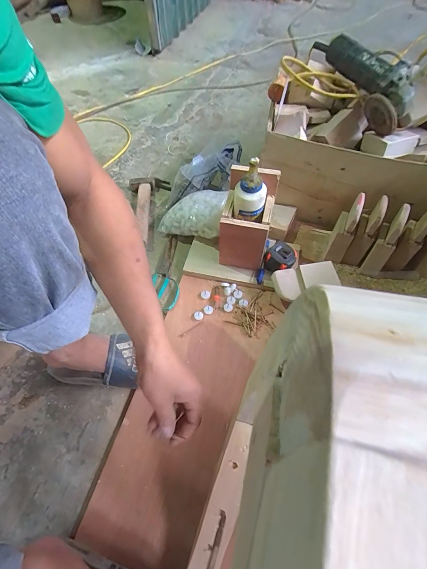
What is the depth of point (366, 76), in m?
0.61
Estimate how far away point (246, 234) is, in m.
0.54
